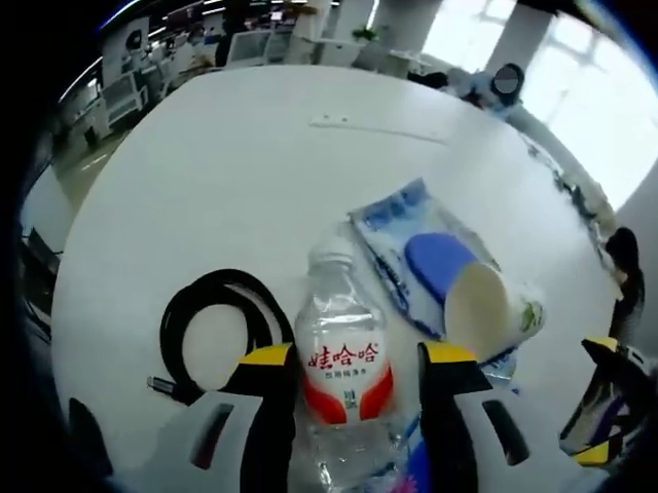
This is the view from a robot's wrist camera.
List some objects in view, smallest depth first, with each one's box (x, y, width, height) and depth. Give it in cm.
1. clear plastic water bottle: [295, 235, 104, 257]; 10.7 cm
2. white paper cup: [444, 262, 102, 100]; 12.5 cm
3. black coiled cable: [148, 269, 145, 136]; 14.1 cm
4. blue oval object: [404, 233, 74, 73]; 19.5 cm
5. blue white plastic package: [349, 179, 166, 200]; 20.5 cm

